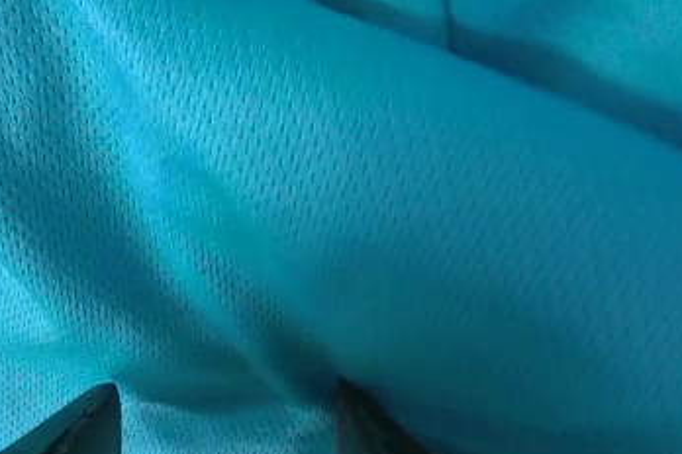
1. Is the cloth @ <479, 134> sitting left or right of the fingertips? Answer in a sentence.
To bring the tool in line with the cloth @ <479, 134>, nudge it right.
